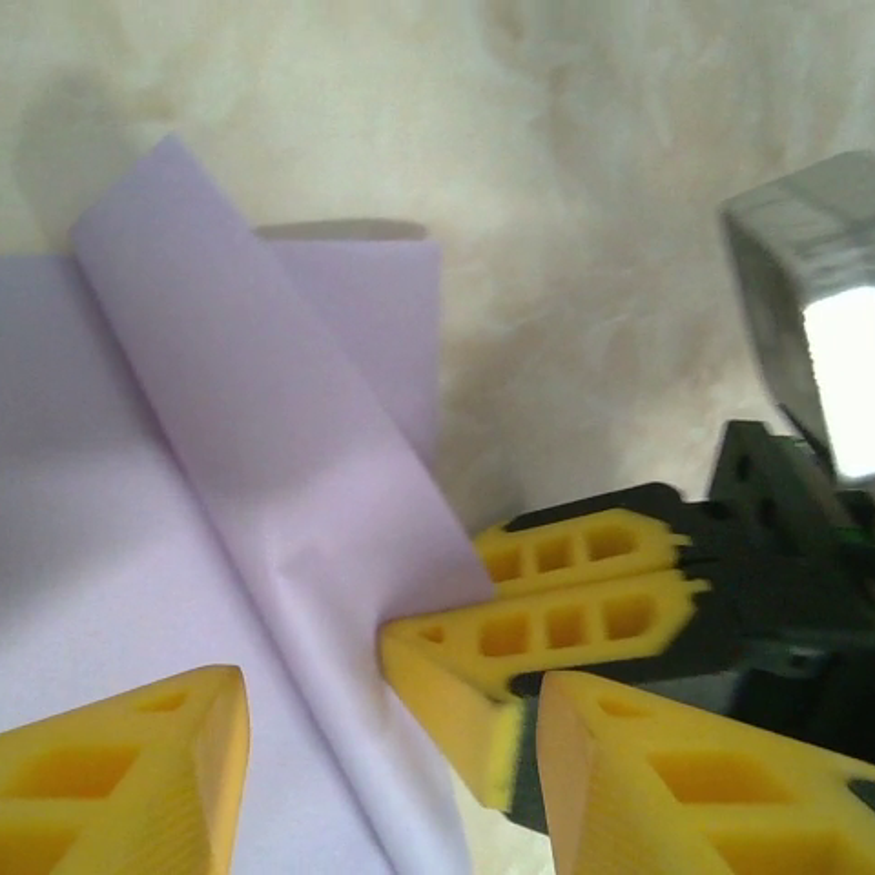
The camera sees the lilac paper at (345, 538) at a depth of 0.135 meters.
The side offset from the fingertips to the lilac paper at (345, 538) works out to 0.009 meters to the left.
